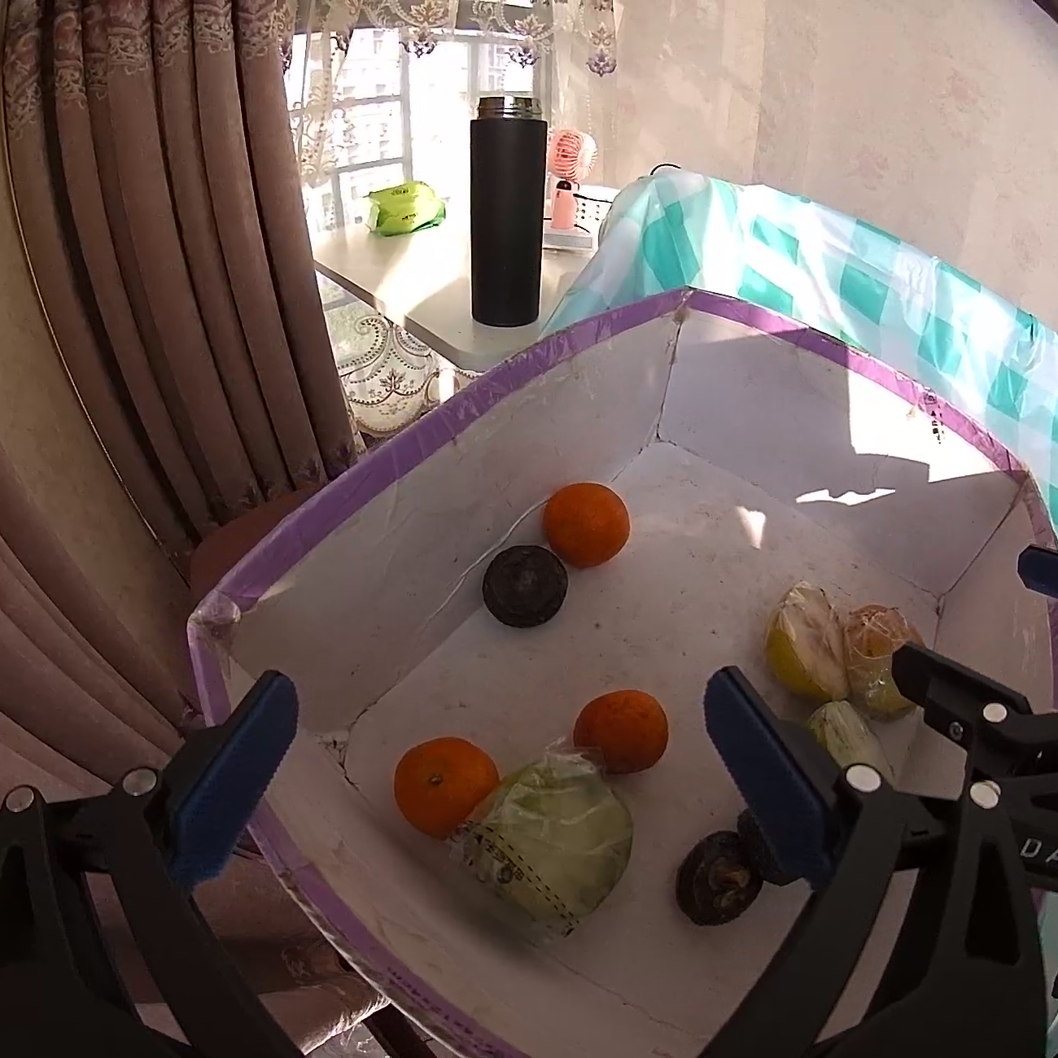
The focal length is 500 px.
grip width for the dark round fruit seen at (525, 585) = 4.0 centimetres
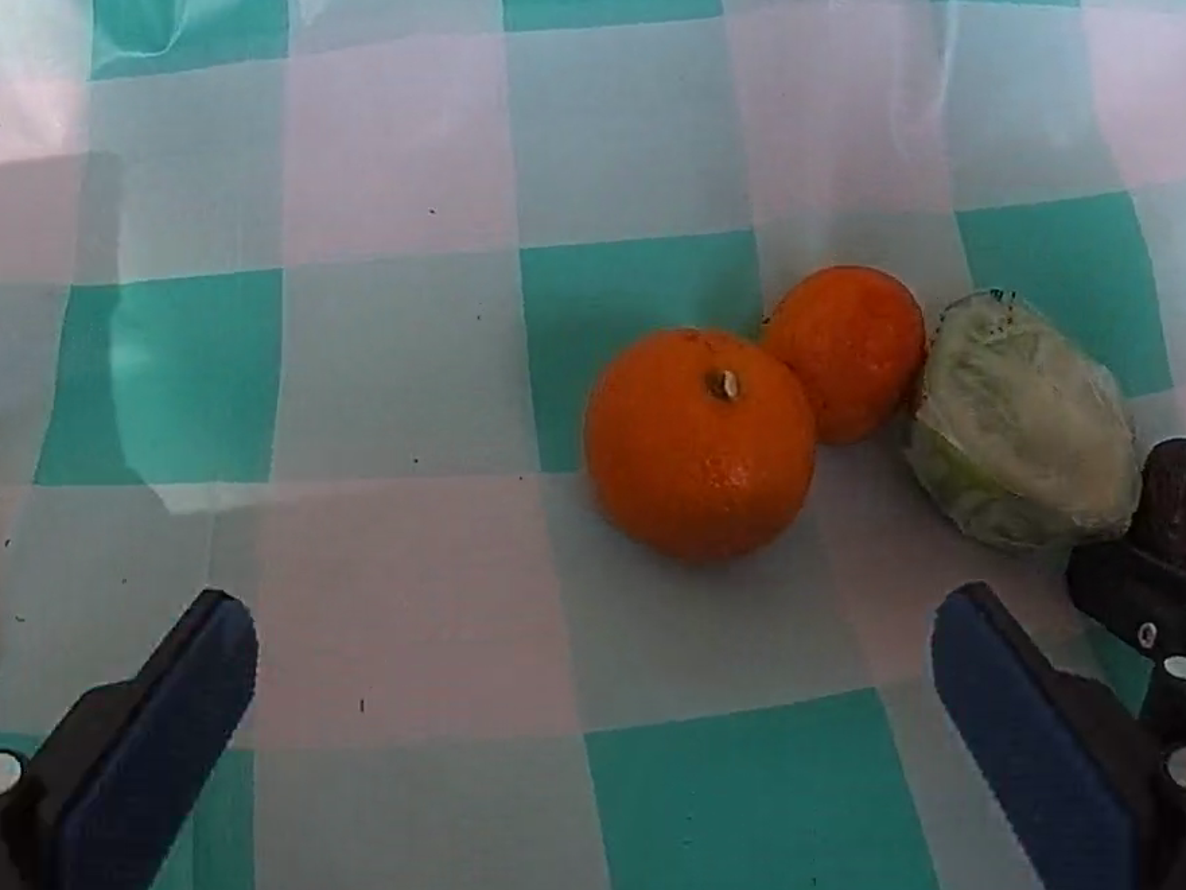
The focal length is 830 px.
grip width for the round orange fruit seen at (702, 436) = 4.2 centimetres
